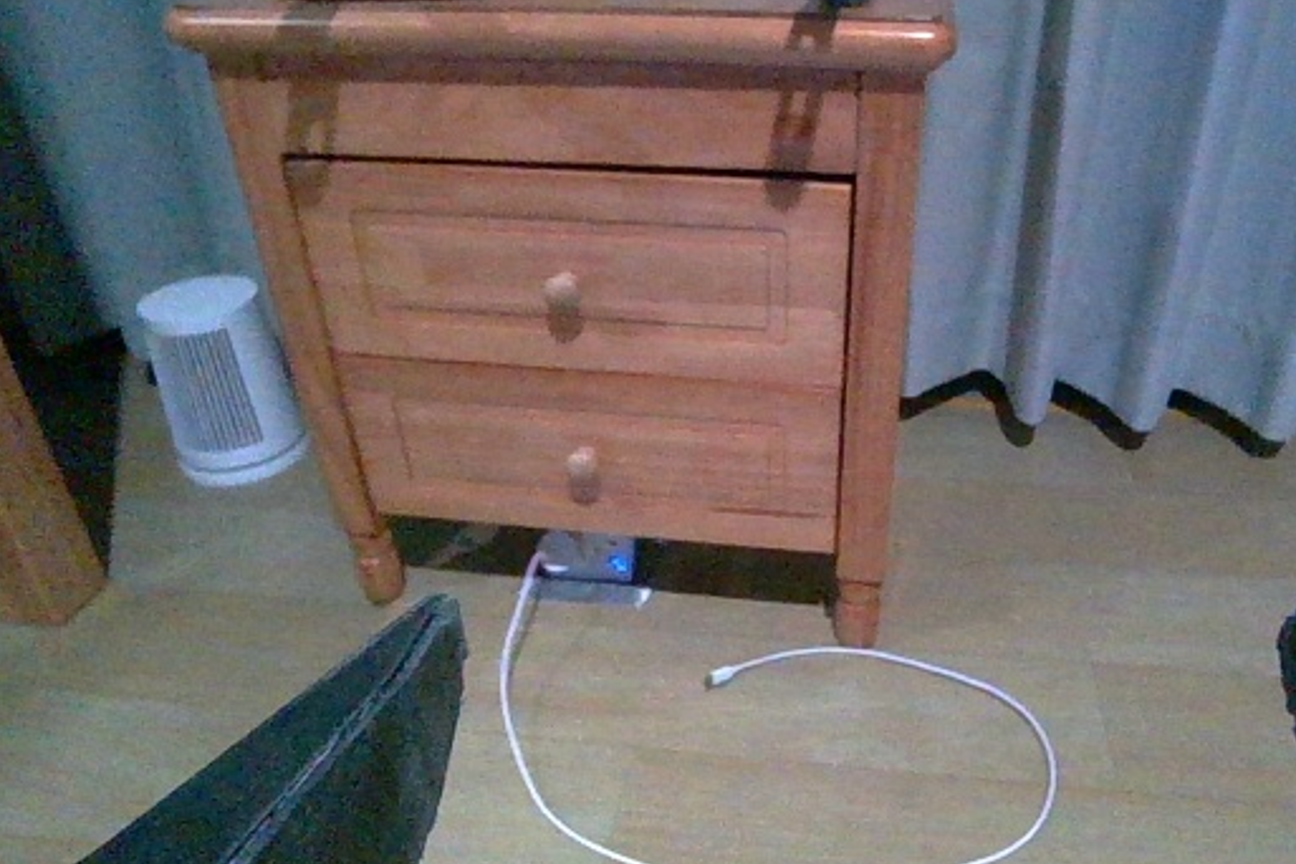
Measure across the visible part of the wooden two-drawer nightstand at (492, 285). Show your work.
Real size ≈ 44.5 cm
Edges: (268, 281), (904, 294)
Size in pixels = √((904 - 268)² + (294 - 281)²) = 636 px
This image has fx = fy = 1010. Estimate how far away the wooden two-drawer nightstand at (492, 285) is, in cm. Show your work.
Depth = focal length · real size / size in pixels = 1010 · 44.5 / 636 = 70.7 cm
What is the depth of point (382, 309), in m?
0.710
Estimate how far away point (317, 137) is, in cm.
64.6
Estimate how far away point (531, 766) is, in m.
0.764
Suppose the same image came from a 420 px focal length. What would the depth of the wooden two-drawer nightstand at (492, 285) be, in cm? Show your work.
Depth = focal length · real size / size in pixels = 420 · 44.5 / 636 = 29.4 cm
